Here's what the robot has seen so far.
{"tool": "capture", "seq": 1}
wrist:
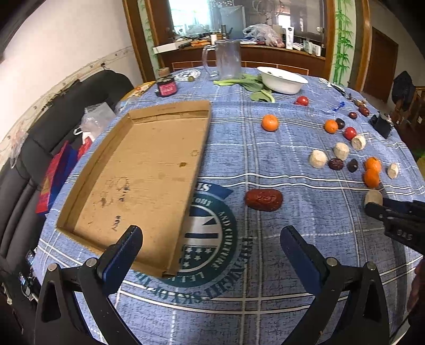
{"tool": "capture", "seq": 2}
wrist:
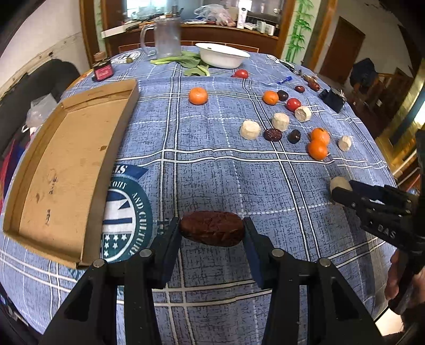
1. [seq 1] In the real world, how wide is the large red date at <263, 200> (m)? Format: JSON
{"result_m": 0.025}
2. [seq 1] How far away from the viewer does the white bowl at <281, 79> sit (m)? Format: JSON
{"result_m": 0.332}
